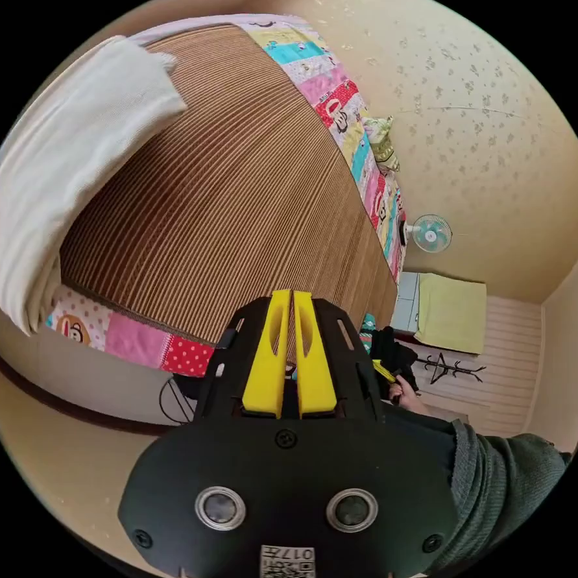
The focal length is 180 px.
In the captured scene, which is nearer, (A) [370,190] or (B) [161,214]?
(B) [161,214]

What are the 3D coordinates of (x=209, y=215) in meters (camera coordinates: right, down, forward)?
(-0.150, -0.140, 0.316)

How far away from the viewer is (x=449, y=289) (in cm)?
187.0

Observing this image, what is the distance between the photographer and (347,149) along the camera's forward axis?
643mm

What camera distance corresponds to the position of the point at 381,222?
100.7 centimetres

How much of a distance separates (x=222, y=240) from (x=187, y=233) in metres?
0.071

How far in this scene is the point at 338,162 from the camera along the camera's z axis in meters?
0.603

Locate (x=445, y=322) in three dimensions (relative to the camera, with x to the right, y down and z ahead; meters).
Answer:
(1.981, 0.398, 1.778)

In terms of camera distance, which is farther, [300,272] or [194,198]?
[300,272]

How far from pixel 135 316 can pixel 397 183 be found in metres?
1.783

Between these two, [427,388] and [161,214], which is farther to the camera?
[427,388]

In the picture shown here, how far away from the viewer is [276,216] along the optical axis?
1.399ft

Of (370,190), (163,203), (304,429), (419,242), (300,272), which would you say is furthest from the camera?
(419,242)

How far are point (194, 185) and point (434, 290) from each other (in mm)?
2709

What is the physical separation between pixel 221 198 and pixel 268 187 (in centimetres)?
13.0

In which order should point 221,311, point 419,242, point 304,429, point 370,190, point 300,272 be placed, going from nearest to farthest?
point 304,429
point 221,311
point 300,272
point 370,190
point 419,242

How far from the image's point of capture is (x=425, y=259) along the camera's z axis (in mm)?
1935

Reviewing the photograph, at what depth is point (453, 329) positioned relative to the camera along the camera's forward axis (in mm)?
1697

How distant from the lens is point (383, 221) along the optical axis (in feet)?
3.384

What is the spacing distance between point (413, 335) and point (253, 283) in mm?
2294

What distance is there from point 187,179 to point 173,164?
0.134 ft

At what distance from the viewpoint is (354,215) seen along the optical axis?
0.726 meters

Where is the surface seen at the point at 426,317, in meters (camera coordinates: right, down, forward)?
(1.752, 0.349, 1.927)
